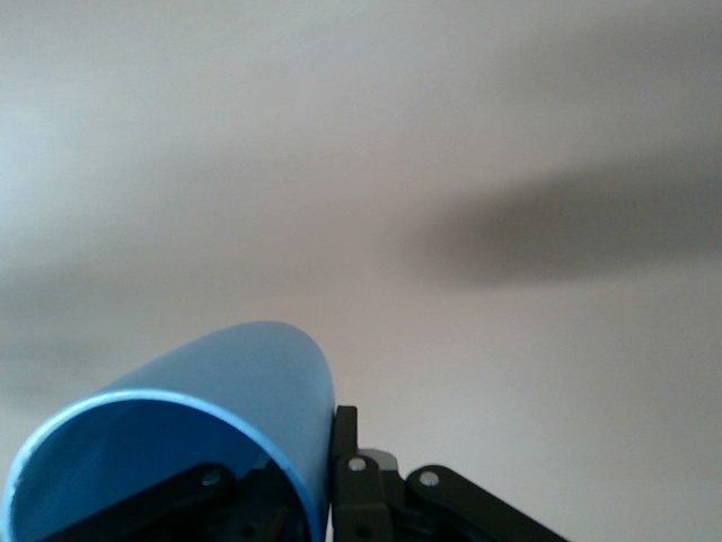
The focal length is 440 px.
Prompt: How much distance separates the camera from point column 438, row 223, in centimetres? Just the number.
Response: 33.1

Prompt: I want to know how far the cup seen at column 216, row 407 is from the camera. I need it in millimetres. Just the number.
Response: 100

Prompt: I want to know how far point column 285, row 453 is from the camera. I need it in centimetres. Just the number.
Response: 10.2

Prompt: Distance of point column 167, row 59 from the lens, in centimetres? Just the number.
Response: 32.9

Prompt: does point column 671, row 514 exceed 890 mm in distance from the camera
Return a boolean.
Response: false

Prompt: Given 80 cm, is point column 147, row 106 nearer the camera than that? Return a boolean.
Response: true

